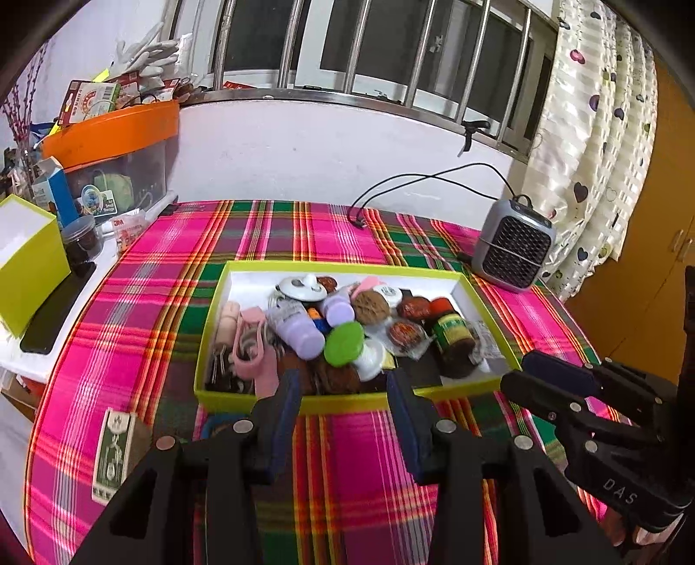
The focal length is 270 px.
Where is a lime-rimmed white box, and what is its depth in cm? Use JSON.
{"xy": [347, 266], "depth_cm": 28.4}
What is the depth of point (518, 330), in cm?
30.5
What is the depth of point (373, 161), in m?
0.54
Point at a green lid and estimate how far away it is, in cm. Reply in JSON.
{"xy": [345, 343], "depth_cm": 17.8}
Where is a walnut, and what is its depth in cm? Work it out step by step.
Position in the image: (369, 306)
Edges: (366, 290), (376, 325)
Size in the image = sqrt((376 - 366)**2 + (325 - 290)**2) = 36 px
Actual size ~ 3.0 cm
Distance from the camera = focal length * actual size / size in the image = 270 * 3.0 / 36 = 22.5 cm
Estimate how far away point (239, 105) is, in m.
0.41
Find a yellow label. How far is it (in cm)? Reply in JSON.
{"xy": [451, 337], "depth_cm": 20.9}
